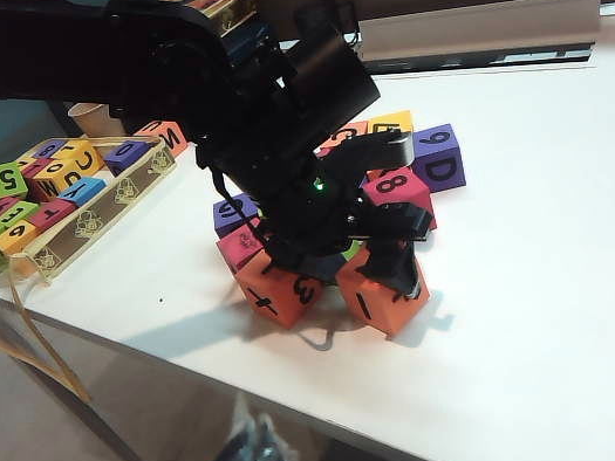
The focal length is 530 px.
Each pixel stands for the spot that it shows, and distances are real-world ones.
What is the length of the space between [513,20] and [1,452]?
1614mm

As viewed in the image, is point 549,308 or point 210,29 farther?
point 549,308

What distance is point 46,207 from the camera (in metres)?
0.729

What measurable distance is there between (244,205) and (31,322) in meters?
0.319

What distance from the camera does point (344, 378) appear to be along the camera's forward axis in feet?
1.395

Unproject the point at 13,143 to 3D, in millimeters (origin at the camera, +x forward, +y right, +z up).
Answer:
(3076, -1698, 504)

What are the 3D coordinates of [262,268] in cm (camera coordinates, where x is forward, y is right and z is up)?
(48.1, -4.0, -3.4)

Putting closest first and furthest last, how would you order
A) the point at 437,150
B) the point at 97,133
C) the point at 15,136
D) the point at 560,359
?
the point at 560,359, the point at 437,150, the point at 97,133, the point at 15,136

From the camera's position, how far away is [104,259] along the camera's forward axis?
679 millimetres

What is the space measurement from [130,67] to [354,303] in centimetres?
25.7

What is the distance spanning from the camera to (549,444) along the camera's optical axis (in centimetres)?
33.9

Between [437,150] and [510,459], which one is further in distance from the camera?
[437,150]

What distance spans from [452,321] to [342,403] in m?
0.111

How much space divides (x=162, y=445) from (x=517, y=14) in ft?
3.943

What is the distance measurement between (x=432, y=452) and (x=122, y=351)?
1.122 feet

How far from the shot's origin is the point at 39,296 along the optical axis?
0.659 meters

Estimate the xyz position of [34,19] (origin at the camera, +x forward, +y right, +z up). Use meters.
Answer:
(0.267, -0.137, 0.106)

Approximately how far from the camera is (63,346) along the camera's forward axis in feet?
5.692

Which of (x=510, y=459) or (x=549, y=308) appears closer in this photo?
(x=510, y=459)

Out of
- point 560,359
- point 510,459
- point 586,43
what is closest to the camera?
point 510,459

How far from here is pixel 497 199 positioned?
20.93 inches

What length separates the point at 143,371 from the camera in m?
1.539

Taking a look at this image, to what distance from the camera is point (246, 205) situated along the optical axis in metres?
0.574
